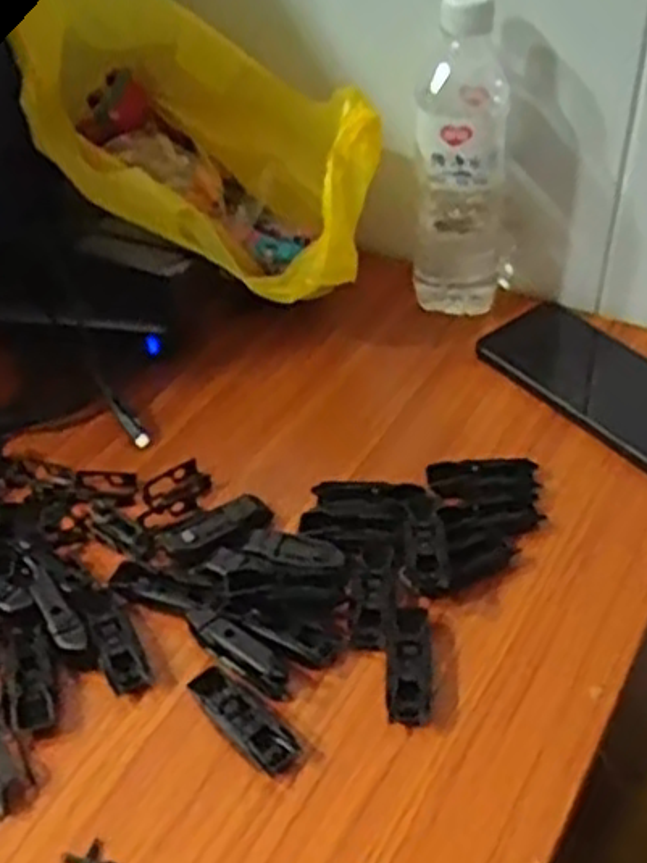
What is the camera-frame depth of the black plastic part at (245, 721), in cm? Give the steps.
Edges: (199, 673), (294, 768)
Actual size parallel to the image plane ≈ 6.5 cm
Apparent size = √((294 - 199)² + (768 - 673)²) = 134 px
Focal length ≈ 990 px
Depth = focal length × actual size / apparent size = 990 × 6.5 / 134 = 48.0 cm
